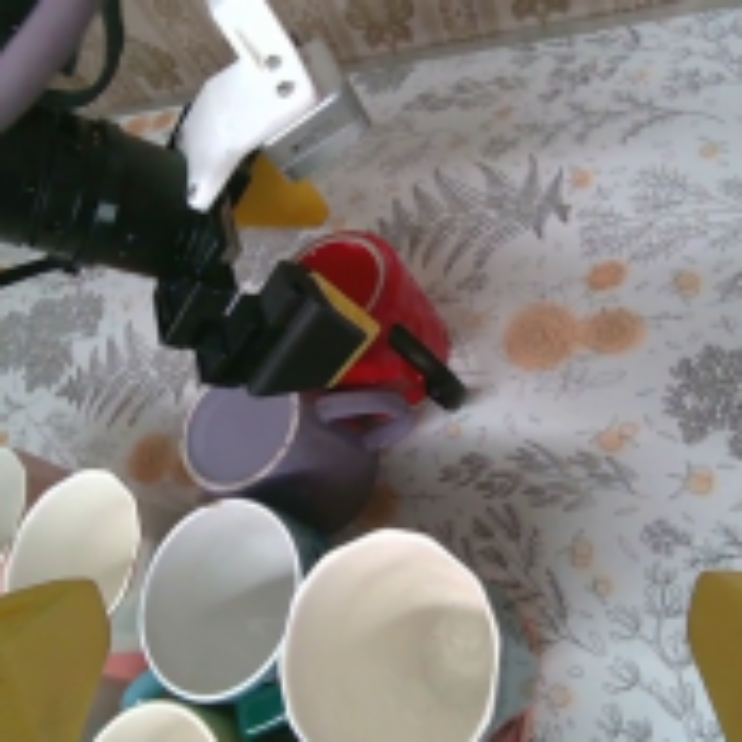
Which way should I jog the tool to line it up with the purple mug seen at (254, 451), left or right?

Left.

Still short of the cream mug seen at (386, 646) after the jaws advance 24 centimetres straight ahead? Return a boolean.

False

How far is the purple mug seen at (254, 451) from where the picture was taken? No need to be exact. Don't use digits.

Thirty-one centimetres.

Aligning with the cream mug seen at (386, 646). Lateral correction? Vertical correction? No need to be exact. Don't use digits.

Zero centimetres to the left and fifteen centimetres down.

